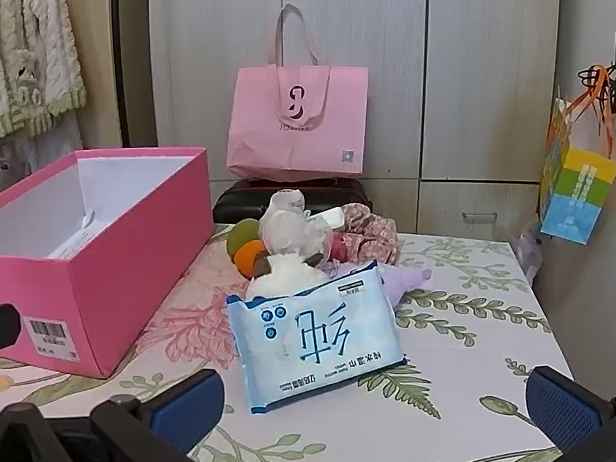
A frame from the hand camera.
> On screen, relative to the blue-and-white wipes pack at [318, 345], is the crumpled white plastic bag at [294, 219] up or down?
Up.
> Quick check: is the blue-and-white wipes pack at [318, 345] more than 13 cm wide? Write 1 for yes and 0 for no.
0
